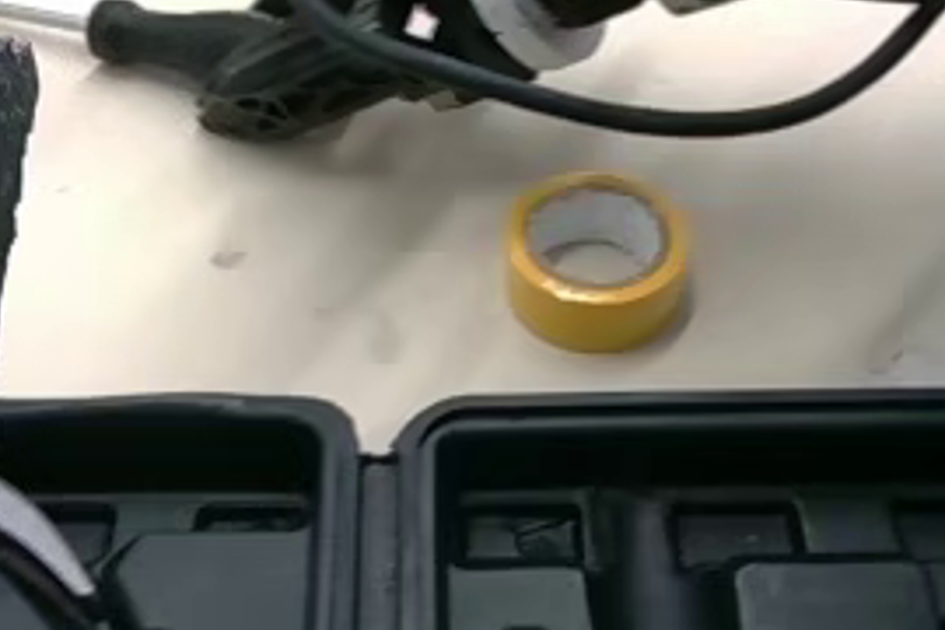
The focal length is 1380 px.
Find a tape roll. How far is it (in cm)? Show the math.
Position in the image: (607, 309)
Opposite edges: (509, 262), (687, 262)
Size in the image = 687 − 509 = 178 px
True size ≈ 4.6 cm
Distance = focal length × true size / size in the image = 1380 × 4.6 / 178 = 35.7 cm
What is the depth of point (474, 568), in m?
0.283
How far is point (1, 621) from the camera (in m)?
0.270
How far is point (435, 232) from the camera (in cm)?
39.0
